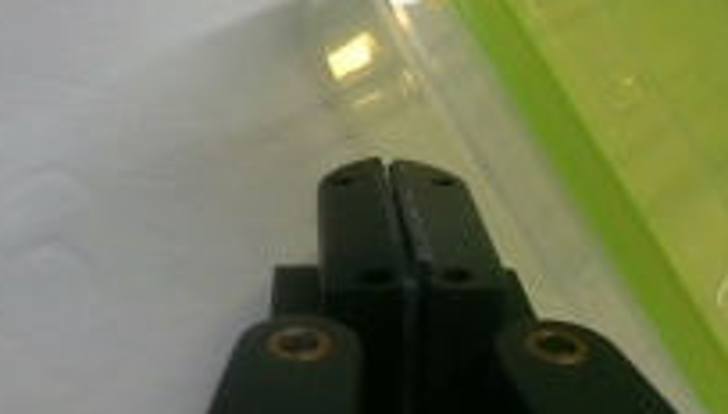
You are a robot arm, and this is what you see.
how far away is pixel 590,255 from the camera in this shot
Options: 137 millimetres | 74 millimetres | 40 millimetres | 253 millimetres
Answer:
137 millimetres
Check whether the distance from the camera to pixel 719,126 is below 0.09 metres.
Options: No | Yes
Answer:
No
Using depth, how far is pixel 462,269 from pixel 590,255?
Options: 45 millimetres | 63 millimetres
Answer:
63 millimetres
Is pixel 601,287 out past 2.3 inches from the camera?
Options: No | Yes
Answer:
Yes
